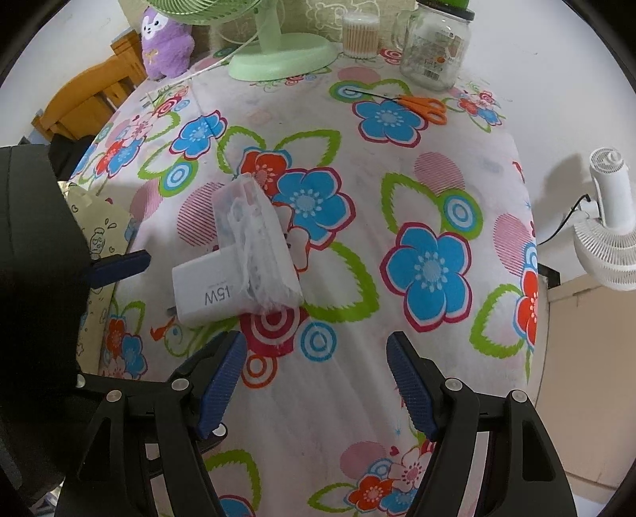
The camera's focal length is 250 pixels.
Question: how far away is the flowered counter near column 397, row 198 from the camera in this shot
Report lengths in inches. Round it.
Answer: The flowered counter near column 397, row 198 sits about 8 inches away.

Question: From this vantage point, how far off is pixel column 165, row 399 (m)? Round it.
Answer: Maybe 0.06 meters.

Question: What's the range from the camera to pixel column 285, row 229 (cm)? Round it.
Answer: About 19 centimeters from the camera.

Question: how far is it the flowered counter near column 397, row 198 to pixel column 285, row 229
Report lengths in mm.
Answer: About 98 millimeters apart.

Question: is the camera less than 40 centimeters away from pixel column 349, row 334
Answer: yes

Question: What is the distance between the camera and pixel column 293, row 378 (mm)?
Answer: Estimated at 160 millimeters.

